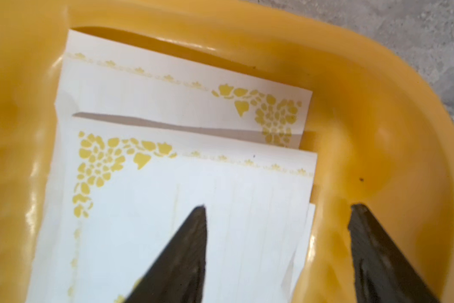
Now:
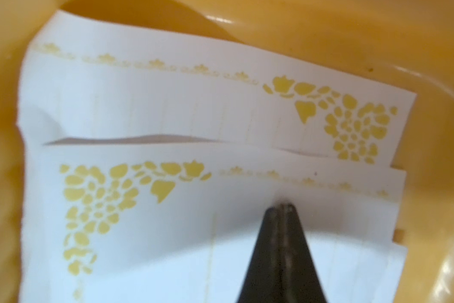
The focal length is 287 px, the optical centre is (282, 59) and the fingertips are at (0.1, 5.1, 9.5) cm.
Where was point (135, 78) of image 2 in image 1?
[127, 79]
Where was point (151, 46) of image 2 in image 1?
[136, 59]
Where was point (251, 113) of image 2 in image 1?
[203, 110]
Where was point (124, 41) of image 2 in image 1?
[119, 54]
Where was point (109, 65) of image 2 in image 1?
[111, 68]
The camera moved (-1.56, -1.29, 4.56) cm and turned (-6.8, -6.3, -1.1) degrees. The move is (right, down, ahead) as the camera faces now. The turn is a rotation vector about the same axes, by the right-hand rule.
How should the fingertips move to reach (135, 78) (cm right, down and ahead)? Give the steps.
In image 1: (127, 79)
Lens distortion: small
With the camera's turn undone = (127, 79) rotated by (6.8, 6.3, 1.1) degrees = (166, 42)
Shift in y = 42 − 78 = -36 px
Pixels from centre = 42 − 59 = -17 px
Depth = (focal length × move down − pixels from centre × move ahead) ÷ shift = (287 × (-1.29) − (-17) × 4.56) ÷ (-36) = (-370.23 − (-77.52)) ÷ (-36) = -292.71 ÷ (-36) = 8.1 cm
Right of the camera = (x − centre x) × depth ÷ focal length = (135 − 282) × 8.1 ÷ 287 = -4.1 cm
Down from the camera = (y − centre y) × depth ÷ focal length = (78 − 59) × 8.1 ÷ 287 = 0.5 cm
Offset = (right, down, depth) − fingertips = (-4.1, 0.5, 8.1) − (0.1, 5.1, 9.5) = (-4.2, -4.6, -1.4) cm
Would the fingertips close on that exact spot? no
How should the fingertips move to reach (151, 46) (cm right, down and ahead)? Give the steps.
In image 1: (136, 59)
Lens distortion: small
With the camera's turn undone = (136, 59) rotated by (6.8, 6.3, 1.1) degrees = (173, 23)
Shift in y = 23 − 46 = -23 px
Pixels from centre = 23 − 59 = -36 px
Depth = (focal length × move down − pixels from centre × move ahead) ÷ shift = (287 × (-1.29) − (-36) × 4.56) ÷ (-23) = (-370.23 − (-164.16)) ÷ (-23) = -206.07 ÷ (-23) = 9.0 cm
Right of the camera = (x − centre x) × depth ÷ focal length = (151 − 282) × 9.0 ÷ 287 = -4.1 cm
Down from the camera = (y − centre y) × depth ÷ focal length = (46 − 59) × 9.0 ÷ 287 = -0.4 cm
Offset = (right, down, depth) − fingertips = (-4.1, -0.4, 9.0) − (0.1, 5.1, 9.5) = (-4.2, -5.5, -0.5) cm
Would the fingertips close on that exact spot? no
